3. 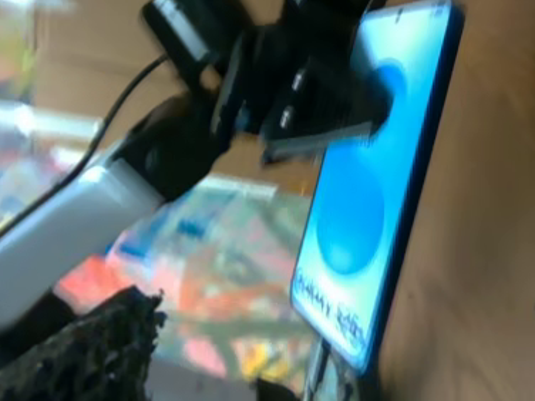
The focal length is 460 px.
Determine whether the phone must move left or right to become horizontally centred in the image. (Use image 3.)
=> Left.
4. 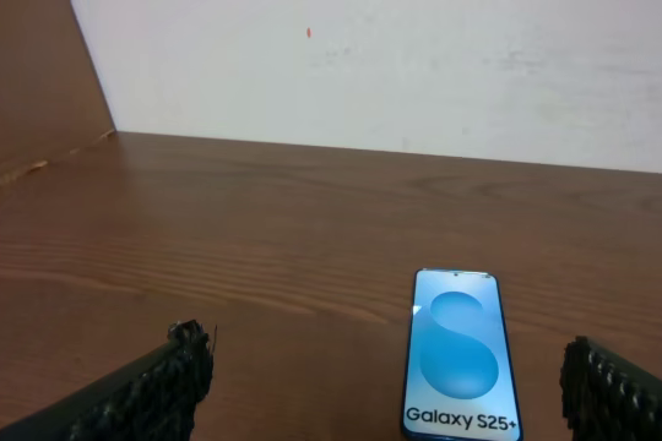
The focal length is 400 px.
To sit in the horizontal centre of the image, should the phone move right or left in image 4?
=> Left.
